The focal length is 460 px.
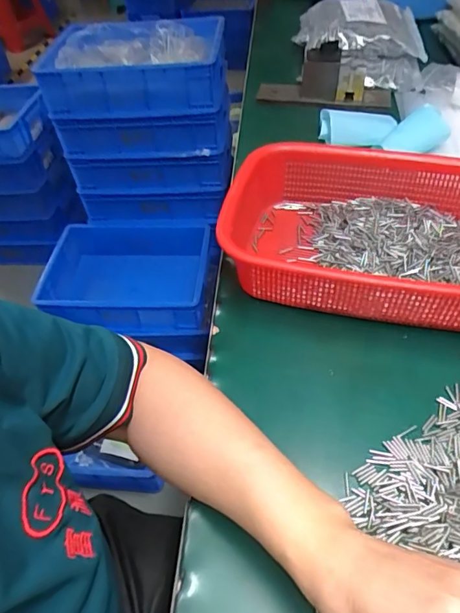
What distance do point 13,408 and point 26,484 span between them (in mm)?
42

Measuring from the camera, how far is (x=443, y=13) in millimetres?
853

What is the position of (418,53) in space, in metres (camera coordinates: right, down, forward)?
(0.313, -0.420, 0.765)

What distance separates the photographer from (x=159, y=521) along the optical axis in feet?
1.71

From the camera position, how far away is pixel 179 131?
108.1 centimetres

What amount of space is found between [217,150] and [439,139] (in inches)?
23.62

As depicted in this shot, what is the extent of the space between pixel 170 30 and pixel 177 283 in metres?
0.62

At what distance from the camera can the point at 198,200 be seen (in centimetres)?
121.6

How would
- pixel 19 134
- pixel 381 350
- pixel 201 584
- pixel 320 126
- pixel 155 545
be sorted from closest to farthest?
pixel 201 584 → pixel 381 350 → pixel 155 545 → pixel 320 126 → pixel 19 134

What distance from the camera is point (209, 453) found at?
0.30 metres

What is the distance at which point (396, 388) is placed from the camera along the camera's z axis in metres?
0.39

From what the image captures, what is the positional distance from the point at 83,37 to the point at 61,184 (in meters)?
0.51

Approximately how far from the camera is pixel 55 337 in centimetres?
30.5

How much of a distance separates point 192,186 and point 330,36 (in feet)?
1.71

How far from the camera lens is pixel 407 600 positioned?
204 millimetres

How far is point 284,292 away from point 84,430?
0.722 ft

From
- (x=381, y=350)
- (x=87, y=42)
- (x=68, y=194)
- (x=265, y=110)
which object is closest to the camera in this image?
(x=381, y=350)

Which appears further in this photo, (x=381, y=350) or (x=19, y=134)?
(x=19, y=134)

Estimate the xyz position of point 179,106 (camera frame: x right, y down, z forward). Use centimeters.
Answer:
(-11.4, -45.2, 104.1)

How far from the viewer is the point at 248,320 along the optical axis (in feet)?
1.47

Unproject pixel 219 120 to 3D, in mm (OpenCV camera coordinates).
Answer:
(-24, -446, 1108)

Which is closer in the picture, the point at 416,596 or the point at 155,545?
the point at 416,596

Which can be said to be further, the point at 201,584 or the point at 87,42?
the point at 87,42
